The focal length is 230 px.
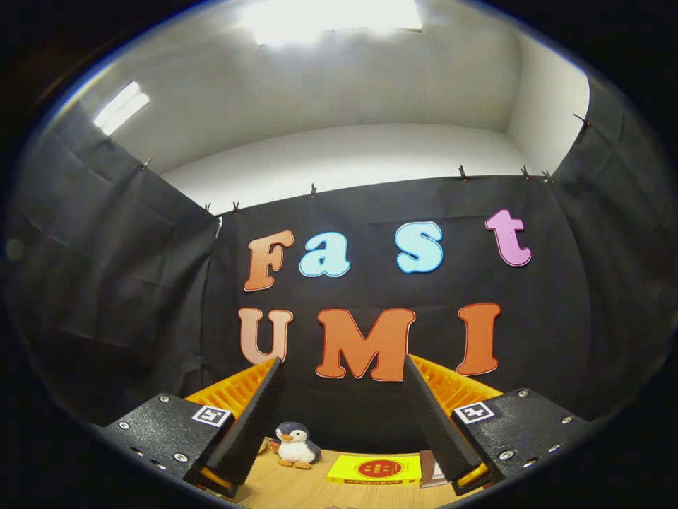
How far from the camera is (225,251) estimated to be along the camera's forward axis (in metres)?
1.289

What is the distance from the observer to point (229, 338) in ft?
3.283

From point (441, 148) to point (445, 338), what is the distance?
1841 millimetres

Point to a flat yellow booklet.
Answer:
(374, 469)

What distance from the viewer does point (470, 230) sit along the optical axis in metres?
0.841

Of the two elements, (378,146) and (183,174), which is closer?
(378,146)

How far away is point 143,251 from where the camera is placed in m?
0.894

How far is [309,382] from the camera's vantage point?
0.770 metres

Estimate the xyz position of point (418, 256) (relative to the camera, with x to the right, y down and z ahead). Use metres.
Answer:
(0.309, 0.009, 0.866)

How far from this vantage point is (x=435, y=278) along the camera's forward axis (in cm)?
80.6

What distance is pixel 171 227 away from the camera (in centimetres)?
110.8

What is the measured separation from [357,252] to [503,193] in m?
0.780

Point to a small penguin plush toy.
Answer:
(295, 445)

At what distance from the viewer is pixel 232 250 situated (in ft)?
4.179

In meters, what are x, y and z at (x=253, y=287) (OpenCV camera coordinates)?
(-0.426, 0.183, 1.085)

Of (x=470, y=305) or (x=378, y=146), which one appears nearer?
(x=470, y=305)

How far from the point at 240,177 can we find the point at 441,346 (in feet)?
7.173

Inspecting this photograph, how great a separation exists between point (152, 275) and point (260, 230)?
2.268ft
